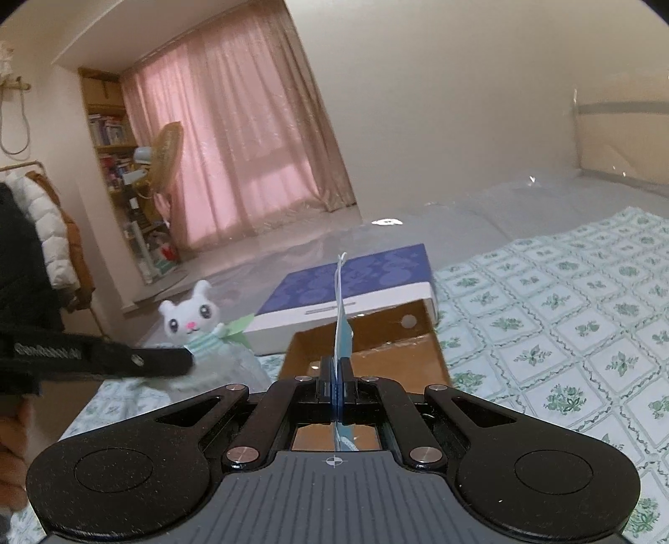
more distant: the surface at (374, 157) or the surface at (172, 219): The surface at (172, 219).
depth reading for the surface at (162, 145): 1.45 metres.
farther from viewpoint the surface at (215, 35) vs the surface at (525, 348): The surface at (215, 35).
